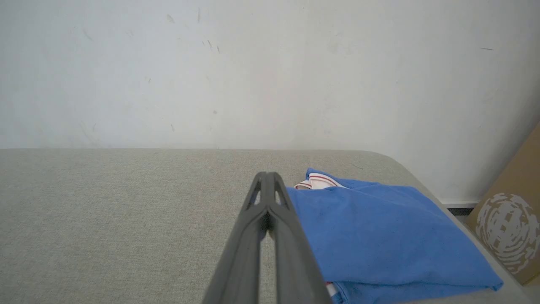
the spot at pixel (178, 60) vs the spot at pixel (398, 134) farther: spot at pixel (398, 134)
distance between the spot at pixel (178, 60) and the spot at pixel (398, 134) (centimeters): 63
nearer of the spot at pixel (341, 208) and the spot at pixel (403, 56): spot at pixel (341, 208)
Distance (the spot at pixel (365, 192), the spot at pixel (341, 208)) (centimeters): 6
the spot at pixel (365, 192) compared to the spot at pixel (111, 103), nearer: spot at pixel (365, 192)
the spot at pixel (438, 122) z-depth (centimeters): 59
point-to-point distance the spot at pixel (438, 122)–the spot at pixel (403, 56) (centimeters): 24
